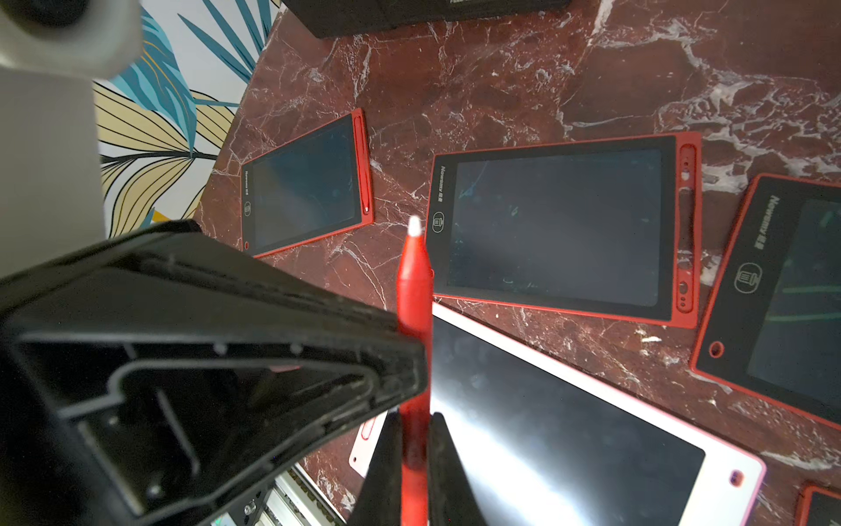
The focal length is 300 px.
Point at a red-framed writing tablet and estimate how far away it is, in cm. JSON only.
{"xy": [560, 228], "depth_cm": 26.5}
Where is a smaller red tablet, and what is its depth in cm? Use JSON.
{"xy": [305, 183], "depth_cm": 39.8}
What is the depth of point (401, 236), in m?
0.332
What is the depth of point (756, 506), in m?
0.198
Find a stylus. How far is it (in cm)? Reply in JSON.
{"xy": [414, 282], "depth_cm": 7.4}
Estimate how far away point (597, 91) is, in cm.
26.8
